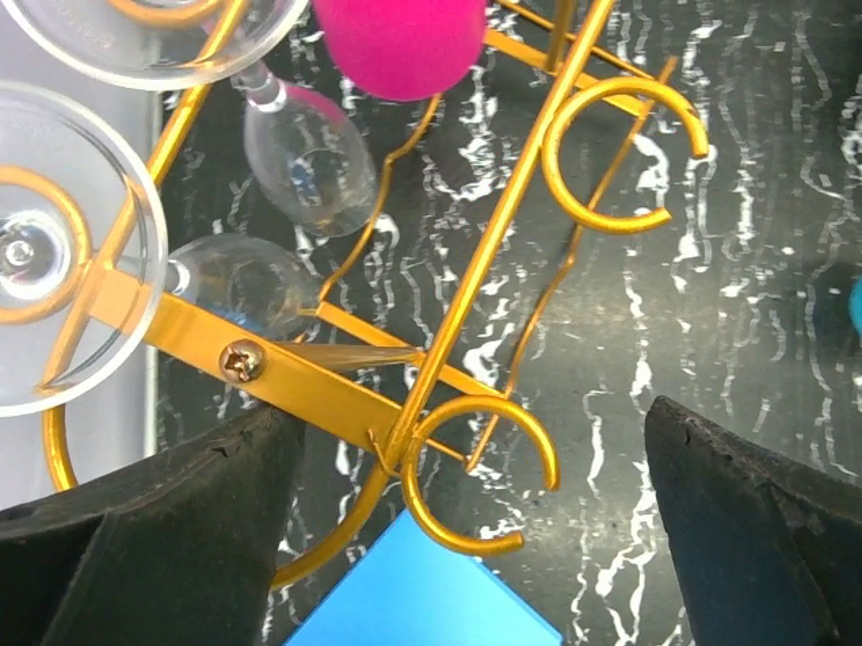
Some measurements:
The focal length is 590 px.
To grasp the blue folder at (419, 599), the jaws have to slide left.
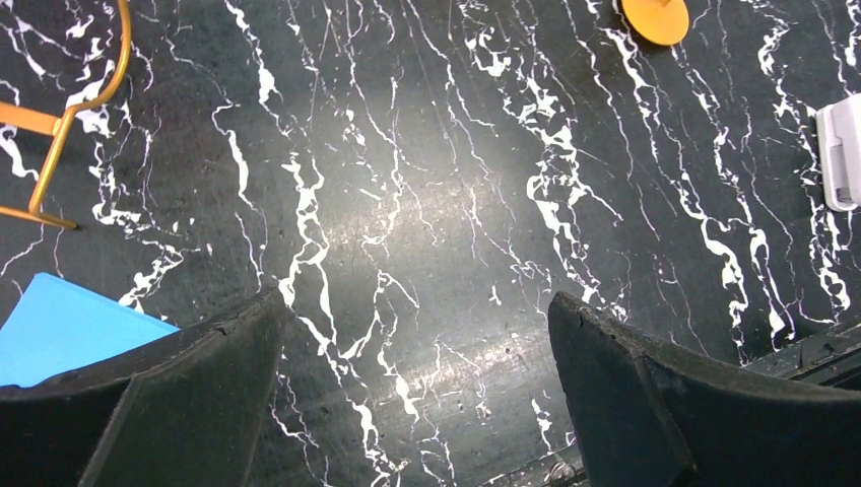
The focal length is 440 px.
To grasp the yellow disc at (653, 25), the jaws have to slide right.
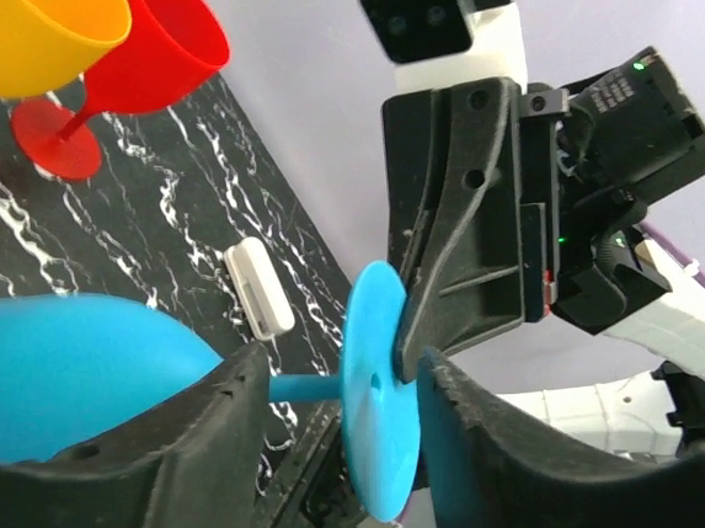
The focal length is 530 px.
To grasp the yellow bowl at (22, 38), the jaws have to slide left.
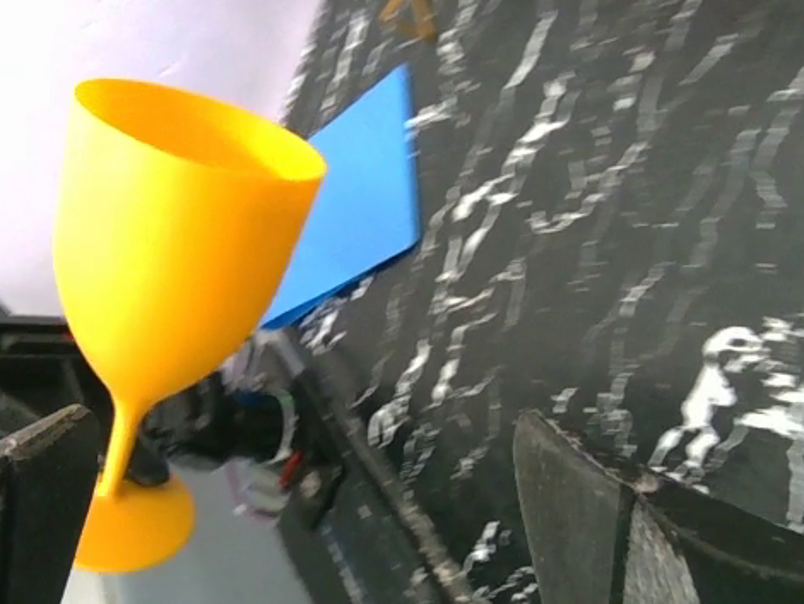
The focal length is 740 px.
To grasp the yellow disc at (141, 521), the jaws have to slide left.
